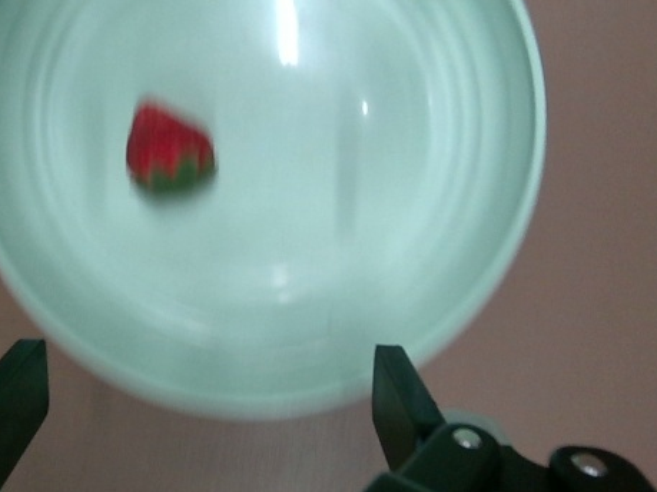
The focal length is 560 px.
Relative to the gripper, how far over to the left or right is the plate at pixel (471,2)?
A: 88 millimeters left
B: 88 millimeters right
B
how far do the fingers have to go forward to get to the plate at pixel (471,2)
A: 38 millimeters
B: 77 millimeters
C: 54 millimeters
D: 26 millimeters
A
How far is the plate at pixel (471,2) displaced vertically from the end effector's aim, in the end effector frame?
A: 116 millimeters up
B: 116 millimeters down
A
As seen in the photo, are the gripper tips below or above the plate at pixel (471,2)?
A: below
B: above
A
